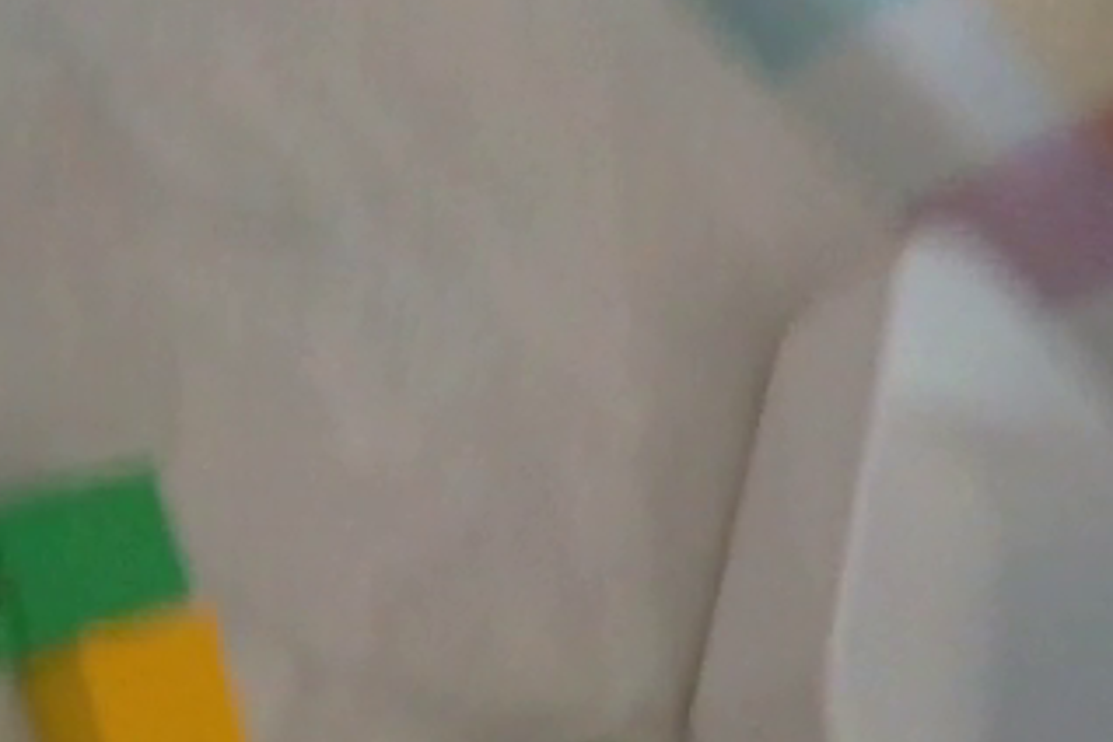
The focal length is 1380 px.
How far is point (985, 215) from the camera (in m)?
0.61
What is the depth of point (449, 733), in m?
0.36
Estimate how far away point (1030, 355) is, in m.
0.52
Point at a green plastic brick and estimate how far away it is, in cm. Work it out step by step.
Location: (57, 561)
Opposite edges: (29, 486), (80, 632)
Span in the image = √((80 − 29)² + (632 − 486)²) = 155 px
Real span ≈ 3.1 cm
Distance = focal length × real span ÷ span in the image = 1380 × 3.1 ÷ 155 = 27.6 cm
